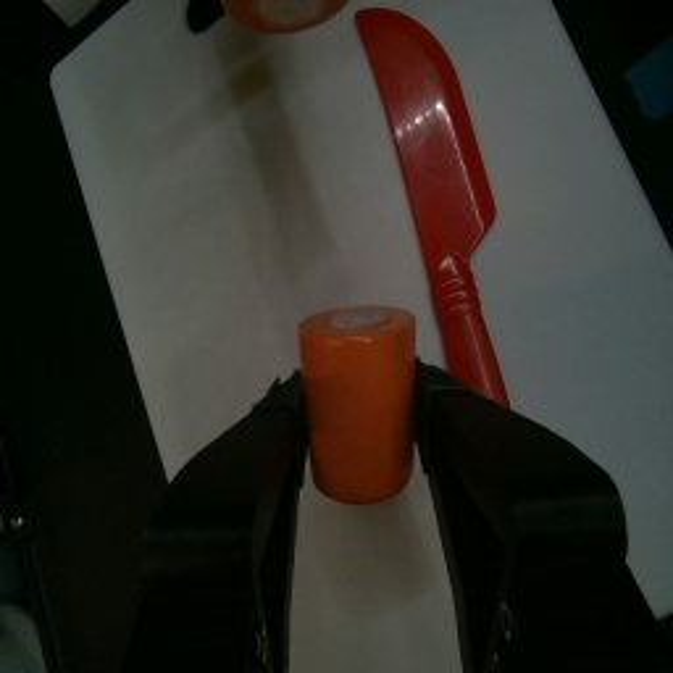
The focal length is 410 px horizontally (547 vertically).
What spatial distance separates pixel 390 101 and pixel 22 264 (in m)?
0.24

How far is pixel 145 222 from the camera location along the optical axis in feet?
0.81

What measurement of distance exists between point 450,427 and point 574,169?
0.514 ft

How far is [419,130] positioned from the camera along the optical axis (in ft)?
0.71

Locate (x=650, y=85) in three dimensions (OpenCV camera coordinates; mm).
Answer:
(152, -91, 199)

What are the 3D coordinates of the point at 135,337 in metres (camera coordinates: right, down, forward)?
(-0.118, 0.001, 0.239)

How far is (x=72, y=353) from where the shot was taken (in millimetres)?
248

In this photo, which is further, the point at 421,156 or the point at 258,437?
the point at 421,156

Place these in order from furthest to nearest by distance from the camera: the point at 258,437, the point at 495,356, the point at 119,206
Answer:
the point at 119,206 → the point at 495,356 → the point at 258,437

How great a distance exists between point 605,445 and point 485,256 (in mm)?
86

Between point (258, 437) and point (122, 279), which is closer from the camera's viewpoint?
point (258, 437)

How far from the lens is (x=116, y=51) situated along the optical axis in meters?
0.26

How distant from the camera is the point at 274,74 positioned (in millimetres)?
238

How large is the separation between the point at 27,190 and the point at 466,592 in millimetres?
310

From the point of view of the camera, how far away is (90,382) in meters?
0.24

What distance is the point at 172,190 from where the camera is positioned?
24.4 cm

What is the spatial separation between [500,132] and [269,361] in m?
0.15

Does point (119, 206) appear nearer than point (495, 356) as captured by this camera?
No

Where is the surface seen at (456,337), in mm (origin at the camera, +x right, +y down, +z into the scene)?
(58, 1, 204)

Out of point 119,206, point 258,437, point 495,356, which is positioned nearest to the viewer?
point 258,437

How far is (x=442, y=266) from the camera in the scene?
0.21 metres

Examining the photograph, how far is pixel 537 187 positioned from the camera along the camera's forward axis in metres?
0.20

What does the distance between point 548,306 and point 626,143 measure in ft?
0.23
